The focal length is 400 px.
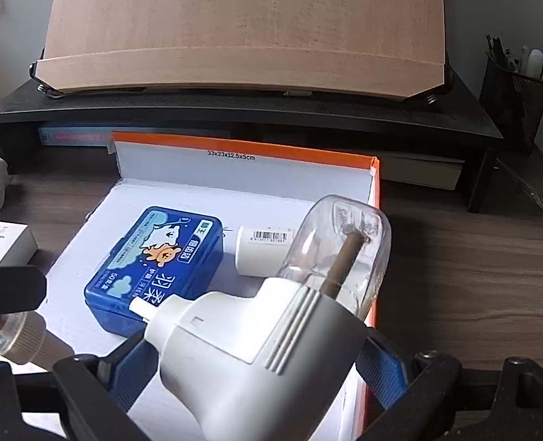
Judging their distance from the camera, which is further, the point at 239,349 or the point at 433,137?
the point at 433,137

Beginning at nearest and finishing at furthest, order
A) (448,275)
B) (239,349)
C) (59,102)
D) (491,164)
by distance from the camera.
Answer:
(239,349), (448,275), (491,164), (59,102)

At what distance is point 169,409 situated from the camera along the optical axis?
0.196 meters

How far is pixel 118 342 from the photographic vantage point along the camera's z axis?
0.228 meters

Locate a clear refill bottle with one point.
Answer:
(338,249)

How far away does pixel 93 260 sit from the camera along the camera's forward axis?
28.2 centimetres

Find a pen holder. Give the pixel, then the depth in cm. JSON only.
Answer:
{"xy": [515, 101], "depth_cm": 39.0}

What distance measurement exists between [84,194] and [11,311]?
249 mm

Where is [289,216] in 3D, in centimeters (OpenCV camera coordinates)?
(1.4, -0.3, 31.9)

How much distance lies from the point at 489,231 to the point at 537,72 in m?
0.207

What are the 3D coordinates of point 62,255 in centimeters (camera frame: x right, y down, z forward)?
(-16.1, 2.6, 28.6)

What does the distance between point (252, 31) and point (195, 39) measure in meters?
0.051

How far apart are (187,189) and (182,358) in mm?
250

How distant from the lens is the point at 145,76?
1.067ft

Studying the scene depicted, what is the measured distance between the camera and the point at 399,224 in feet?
1.049

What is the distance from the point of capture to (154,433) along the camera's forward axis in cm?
18.5

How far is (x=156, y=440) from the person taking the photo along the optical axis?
18.2 centimetres

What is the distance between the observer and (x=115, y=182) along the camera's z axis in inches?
14.26

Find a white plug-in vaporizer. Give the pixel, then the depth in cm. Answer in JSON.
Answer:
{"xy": [251, 357], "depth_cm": 10.1}

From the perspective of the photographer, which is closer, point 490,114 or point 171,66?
point 171,66
